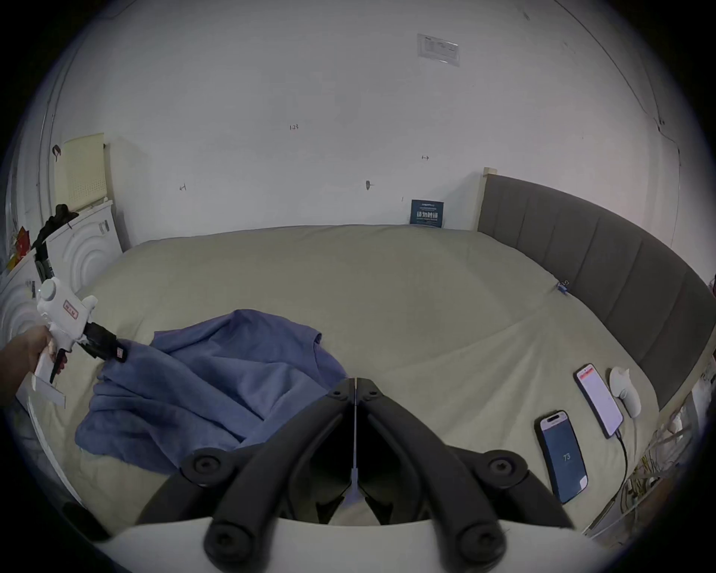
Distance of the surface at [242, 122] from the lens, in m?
~0.686 m
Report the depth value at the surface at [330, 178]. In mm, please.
~885 mm
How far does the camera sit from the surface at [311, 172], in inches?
~34.0 in
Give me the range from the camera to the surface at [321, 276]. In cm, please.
~52.1 cm
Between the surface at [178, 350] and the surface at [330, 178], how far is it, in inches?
~34.8 in
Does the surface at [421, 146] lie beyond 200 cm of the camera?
no
